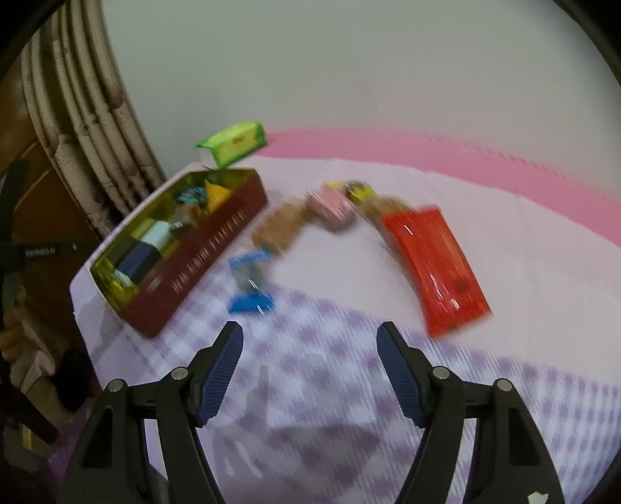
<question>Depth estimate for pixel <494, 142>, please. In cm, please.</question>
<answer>about 30.5cm</answer>
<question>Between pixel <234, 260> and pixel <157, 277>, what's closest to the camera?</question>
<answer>pixel <157, 277></answer>
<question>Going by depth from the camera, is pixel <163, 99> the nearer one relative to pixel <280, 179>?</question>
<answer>no</answer>
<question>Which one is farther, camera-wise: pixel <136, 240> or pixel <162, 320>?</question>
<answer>pixel <136, 240></answer>
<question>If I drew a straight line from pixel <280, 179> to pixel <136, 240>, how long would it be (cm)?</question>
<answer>about 25.2cm</answer>
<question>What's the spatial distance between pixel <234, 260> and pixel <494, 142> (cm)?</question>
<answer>about 48.6cm</answer>
